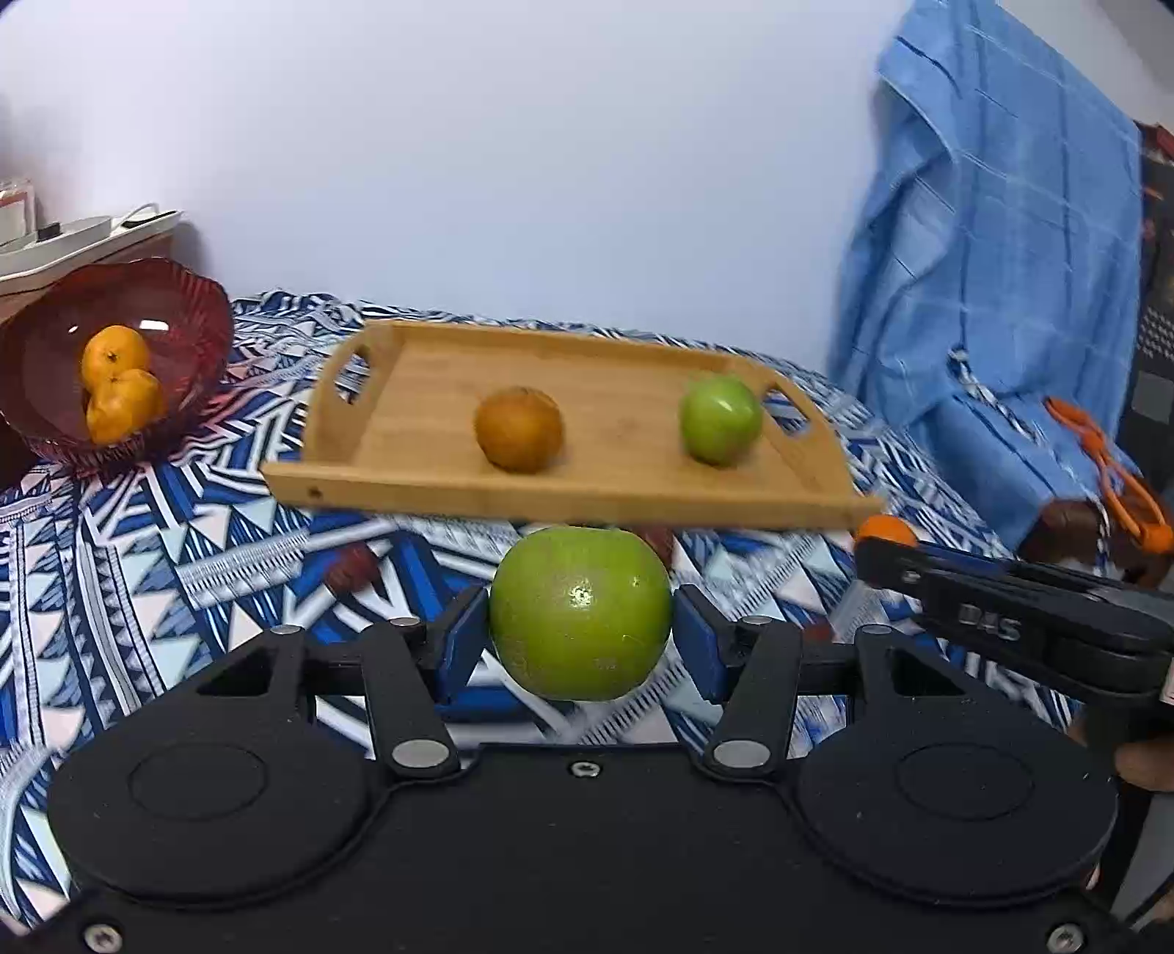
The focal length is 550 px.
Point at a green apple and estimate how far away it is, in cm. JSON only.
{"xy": [580, 613], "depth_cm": 13.0}
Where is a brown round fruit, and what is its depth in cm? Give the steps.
Location: (519, 428)
Edges: (473, 430), (564, 430)
Apparent span = 564 - 473 = 91 px
Real span: about 5.2 cm
Distance = focal length * real span / apparent span = 550 * 5.2 / 91 = 31.4 cm
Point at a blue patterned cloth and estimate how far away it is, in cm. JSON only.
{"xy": [147, 551], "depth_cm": 23.2}
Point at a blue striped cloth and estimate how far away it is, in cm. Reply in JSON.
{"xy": [1013, 257], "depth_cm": 58.4}
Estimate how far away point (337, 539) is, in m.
0.268
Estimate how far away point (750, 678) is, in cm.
8.1
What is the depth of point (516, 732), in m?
0.199
